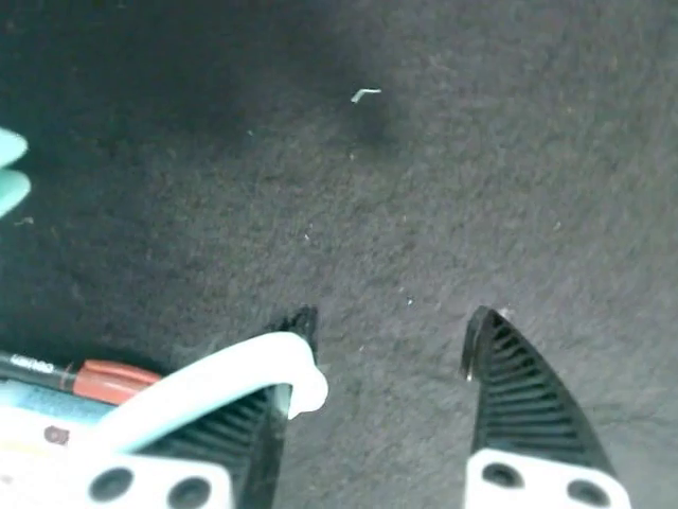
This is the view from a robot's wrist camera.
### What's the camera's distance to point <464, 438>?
about 20.9 cm

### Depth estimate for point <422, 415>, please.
about 20.6 cm

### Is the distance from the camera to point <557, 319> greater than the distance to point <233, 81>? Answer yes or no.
yes

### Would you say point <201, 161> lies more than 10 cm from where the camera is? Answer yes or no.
yes

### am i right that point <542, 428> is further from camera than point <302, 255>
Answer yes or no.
no

